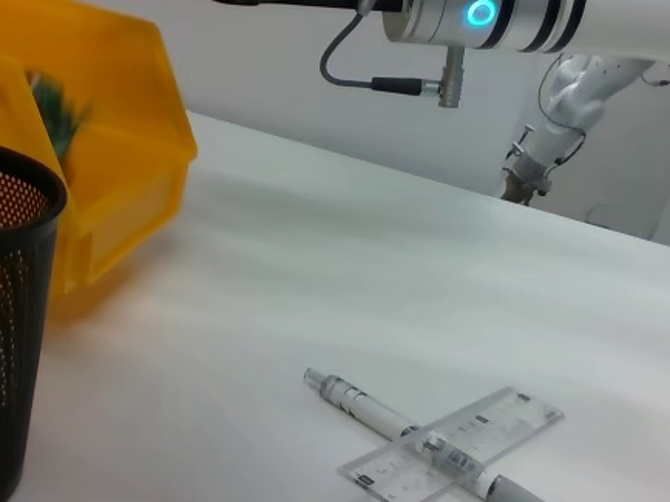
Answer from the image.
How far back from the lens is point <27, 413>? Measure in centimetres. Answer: Point <27, 413> sits about 31 centimetres away.
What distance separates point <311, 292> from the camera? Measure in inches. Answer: 20 inches, roughly.
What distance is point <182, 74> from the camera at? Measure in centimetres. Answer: 79 centimetres from the camera.
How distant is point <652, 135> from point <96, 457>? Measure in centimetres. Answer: Roughly 225 centimetres.
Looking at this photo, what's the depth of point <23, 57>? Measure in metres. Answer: About 0.48 metres from the camera.
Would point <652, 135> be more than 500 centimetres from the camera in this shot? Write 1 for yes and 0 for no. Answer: 0
